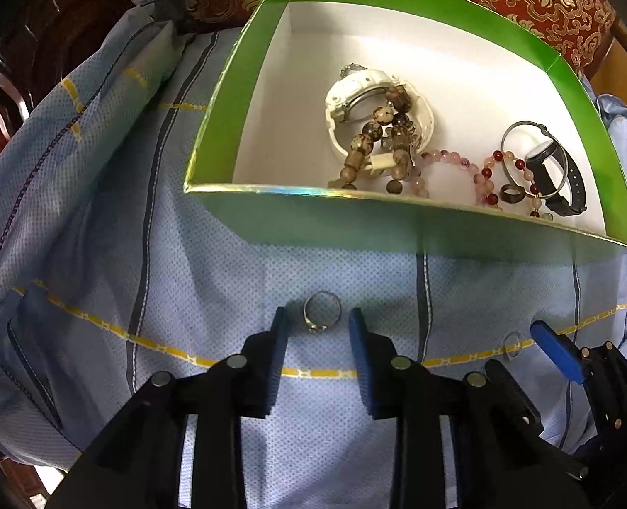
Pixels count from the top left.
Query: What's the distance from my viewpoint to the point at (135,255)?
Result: Its depth is about 5.0 inches.
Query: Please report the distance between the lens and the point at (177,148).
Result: About 5.4 inches from the camera.
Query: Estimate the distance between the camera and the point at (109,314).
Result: It's about 4.5 inches away.
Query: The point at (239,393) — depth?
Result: That's 2.8 inches.
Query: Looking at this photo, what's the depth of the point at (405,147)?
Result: The depth is 4.6 inches.
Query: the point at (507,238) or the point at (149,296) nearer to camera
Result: The point at (507,238) sits closer.
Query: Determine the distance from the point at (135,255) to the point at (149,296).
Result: Best guess: 1.0 inches.
